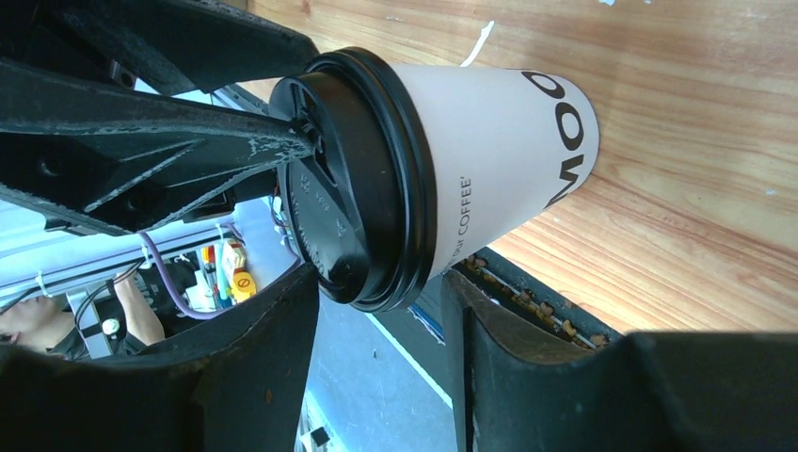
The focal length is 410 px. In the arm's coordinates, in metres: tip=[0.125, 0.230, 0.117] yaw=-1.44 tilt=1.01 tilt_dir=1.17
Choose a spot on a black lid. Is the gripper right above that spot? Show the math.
Black lid: at (359, 188)
Going straight down, the gripper lands at: (378, 272)
Offset right in the picture ≈ 0.019 m, ignoring height (the point only appears left of the landing spot because of the viewpoint)
Offset up in the picture ≈ 0.042 m
Picture right, in the arm's axes = (cos(yaw), sin(yaw)) = (cos(-1.44), sin(-1.44)) = (0.130, -0.991)
Picture up, in the arm's axes = (-sin(yaw), cos(yaw)) = (0.991, 0.130)
Move = offset right × picture right + offset up × picture up = 0.019 × (0.130, -0.991) + 0.042 × (0.991, 0.130) = (0.044, -0.013) m
New position = tip + move = (0.125, 0.230) + (0.044, -0.013) = (0.169, 0.217) m
Length of the move = √(0.044² + (-0.013)²) = 0.046 m
Lined up (within 0.02 m)? 0.046 ≥ 0.02, so no
